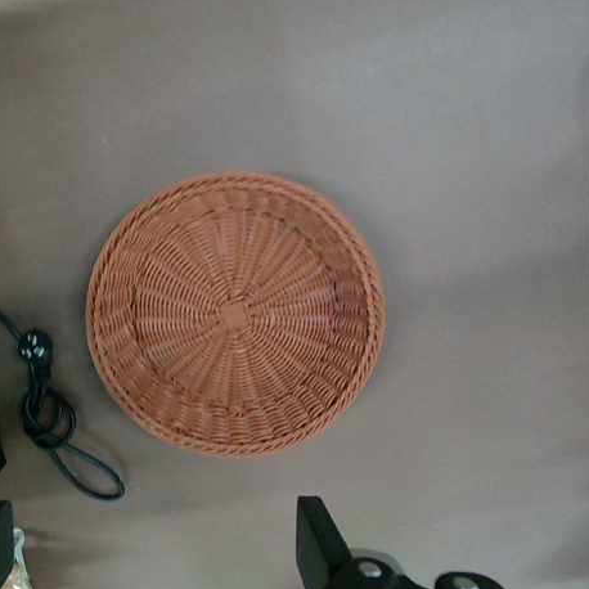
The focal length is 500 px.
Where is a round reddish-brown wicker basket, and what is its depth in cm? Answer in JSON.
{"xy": [235, 320], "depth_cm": 53.0}
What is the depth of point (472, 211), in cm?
51.6
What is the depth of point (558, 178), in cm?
50.8
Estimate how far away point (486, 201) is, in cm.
51.4
